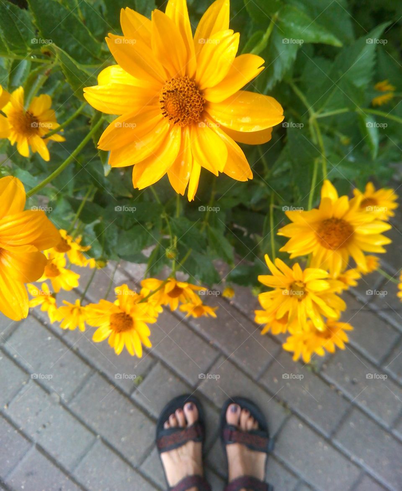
- the yellow flower near (335, 232) depth value: 31.9 cm.
- pixel (189, 257) depth value: 37.1 cm.
- pixel (336, 227) depth value: 31.9 cm.
- pixel (165, 145) depth value: 26.0 cm.
- pixel (322, 164) depth value: 33.3 cm.
- pixel (189, 257) to the yellow flower near (335, 232) dist: 11.3 cm.
- distance pixel (336, 227) to pixel (165, 145): 13.2 cm.
